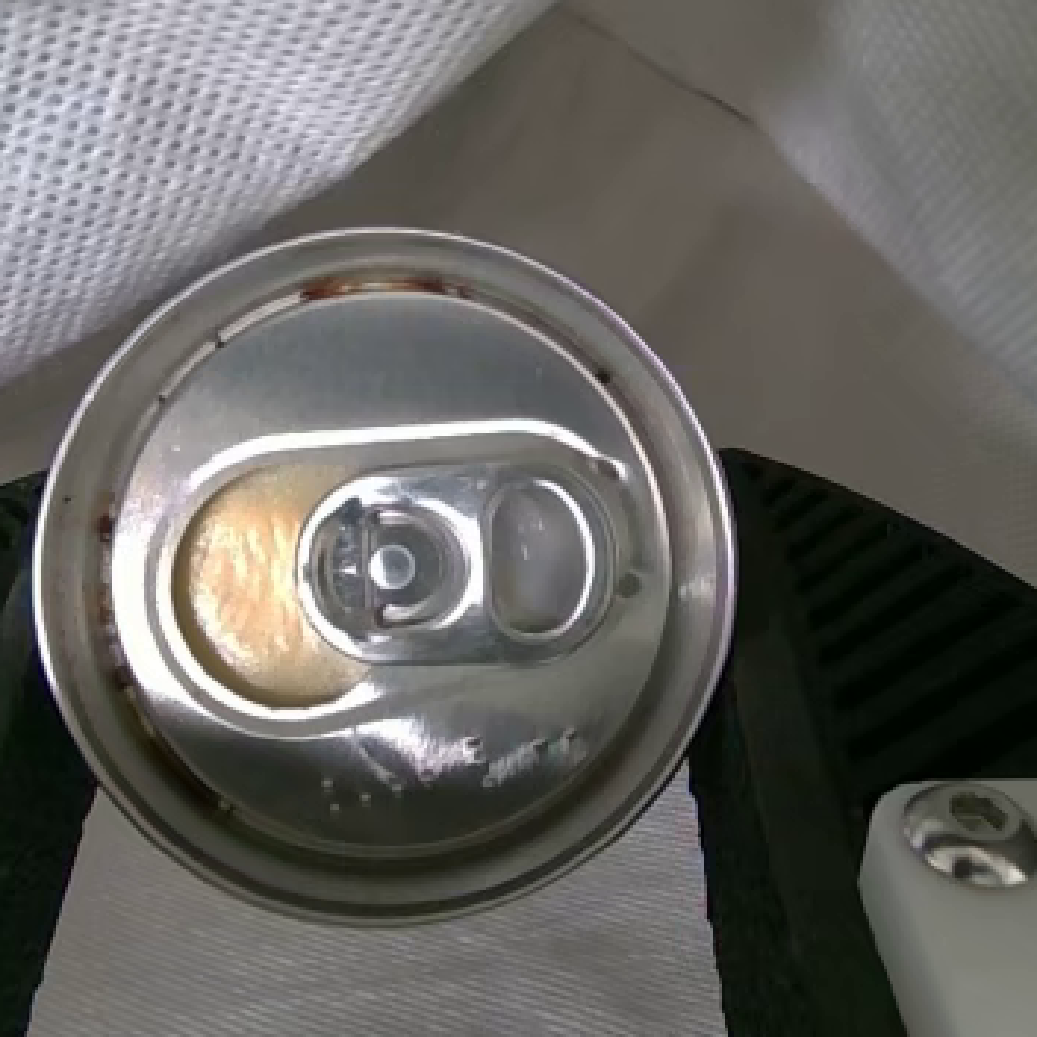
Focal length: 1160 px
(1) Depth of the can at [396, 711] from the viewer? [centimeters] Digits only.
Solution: 9
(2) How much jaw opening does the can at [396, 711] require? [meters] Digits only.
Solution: 0.05
